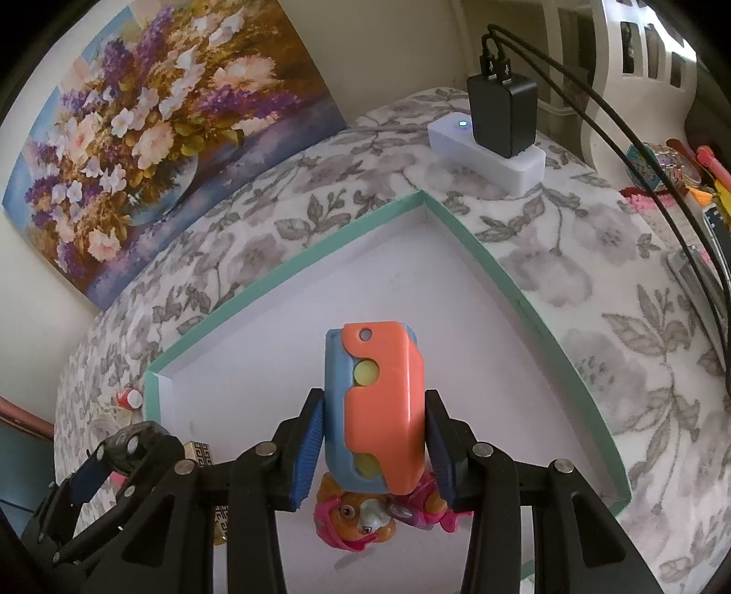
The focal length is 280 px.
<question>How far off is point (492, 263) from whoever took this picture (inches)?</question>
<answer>5.8 inches</answer>
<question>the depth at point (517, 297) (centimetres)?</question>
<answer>13.7 centimetres</answer>
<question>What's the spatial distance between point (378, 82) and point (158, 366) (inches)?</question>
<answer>19.4 inches</answer>
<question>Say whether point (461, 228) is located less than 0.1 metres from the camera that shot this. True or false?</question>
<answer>false</answer>
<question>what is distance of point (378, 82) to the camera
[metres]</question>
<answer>0.330 metres</answer>
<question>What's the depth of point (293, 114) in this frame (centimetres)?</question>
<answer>29.0 centimetres</answer>
